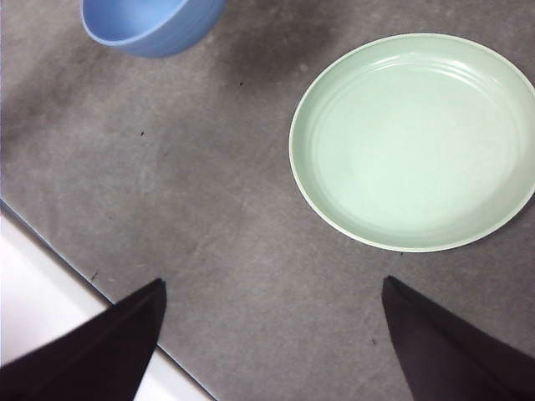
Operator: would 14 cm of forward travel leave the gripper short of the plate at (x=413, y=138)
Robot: Yes.
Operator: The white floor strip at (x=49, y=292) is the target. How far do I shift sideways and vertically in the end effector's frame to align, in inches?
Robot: It's 8.7 in to the left and 5.9 in down.
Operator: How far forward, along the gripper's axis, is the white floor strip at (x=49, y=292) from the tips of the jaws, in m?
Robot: 0.212 m.
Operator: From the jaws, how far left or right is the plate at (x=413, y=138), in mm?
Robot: 122 mm to the right or so.
